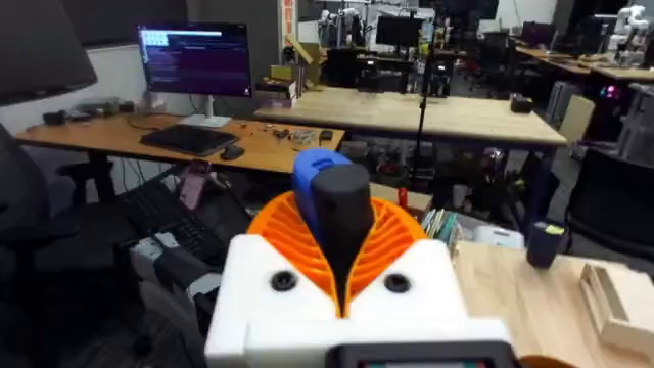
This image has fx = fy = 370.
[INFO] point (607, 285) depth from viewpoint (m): 0.75
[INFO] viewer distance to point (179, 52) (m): 2.02
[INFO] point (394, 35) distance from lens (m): 5.08
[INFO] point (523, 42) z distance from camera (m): 5.99
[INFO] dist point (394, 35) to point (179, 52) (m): 3.72
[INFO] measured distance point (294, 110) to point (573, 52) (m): 4.88
